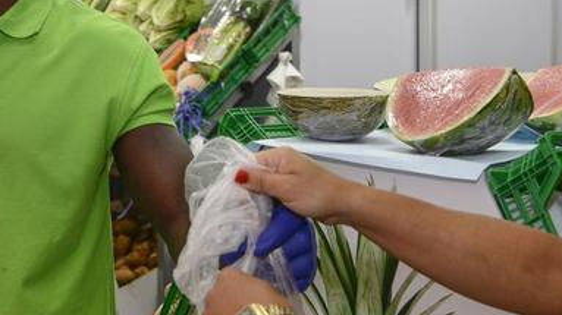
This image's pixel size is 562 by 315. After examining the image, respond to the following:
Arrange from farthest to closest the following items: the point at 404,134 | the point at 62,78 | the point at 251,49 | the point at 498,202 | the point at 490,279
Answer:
the point at 251,49 > the point at 404,134 > the point at 498,202 > the point at 62,78 > the point at 490,279

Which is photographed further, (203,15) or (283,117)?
(203,15)

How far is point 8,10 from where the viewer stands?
183cm

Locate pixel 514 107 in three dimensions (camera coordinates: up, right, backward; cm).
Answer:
(11, 53, -234)

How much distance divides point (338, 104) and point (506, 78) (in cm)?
44

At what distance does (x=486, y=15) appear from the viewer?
5.76 metres

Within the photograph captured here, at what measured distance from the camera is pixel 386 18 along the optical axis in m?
5.35

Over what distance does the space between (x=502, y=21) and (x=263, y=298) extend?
491 cm

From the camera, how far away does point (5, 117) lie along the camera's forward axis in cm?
172

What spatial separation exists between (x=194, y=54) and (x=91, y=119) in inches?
116

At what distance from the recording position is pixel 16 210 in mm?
1721

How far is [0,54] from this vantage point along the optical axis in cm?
178

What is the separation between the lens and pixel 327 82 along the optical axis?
5.08 metres

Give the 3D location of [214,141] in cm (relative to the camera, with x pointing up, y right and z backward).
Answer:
(3, -11, -167)

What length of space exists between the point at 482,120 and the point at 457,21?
11.1 feet

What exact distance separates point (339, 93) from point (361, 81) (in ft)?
8.63

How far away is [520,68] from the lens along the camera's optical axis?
20.0ft

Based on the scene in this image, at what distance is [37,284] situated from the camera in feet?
5.74

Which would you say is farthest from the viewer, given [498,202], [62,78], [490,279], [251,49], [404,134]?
[251,49]

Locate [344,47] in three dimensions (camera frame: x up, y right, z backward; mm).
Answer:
(551, 315, -5142)

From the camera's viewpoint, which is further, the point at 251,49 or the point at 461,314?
the point at 251,49

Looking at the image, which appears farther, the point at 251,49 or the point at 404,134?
the point at 251,49

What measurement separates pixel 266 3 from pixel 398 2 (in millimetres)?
925
